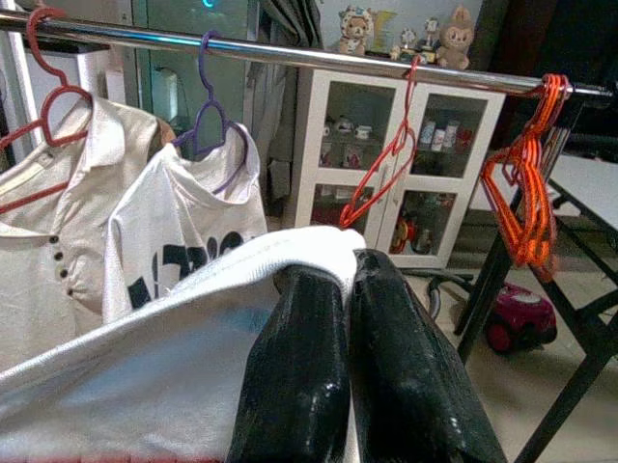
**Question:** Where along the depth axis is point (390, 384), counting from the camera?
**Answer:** It's roughly 2.3 inches from the lens.

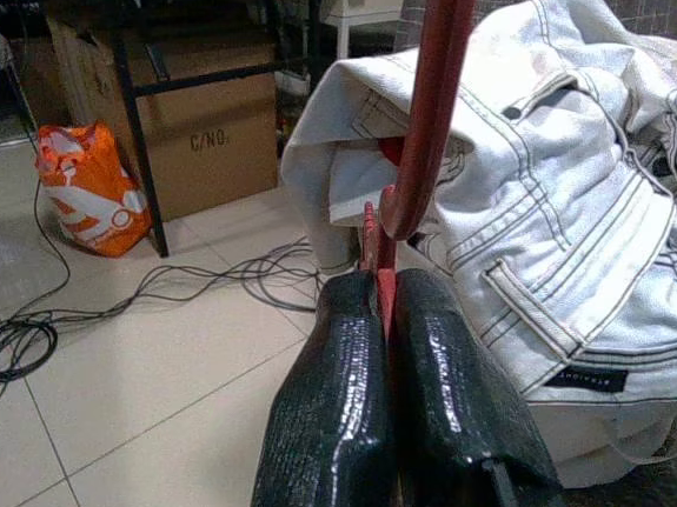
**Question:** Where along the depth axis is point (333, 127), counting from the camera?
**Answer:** It's roughly 10.7 inches from the lens.

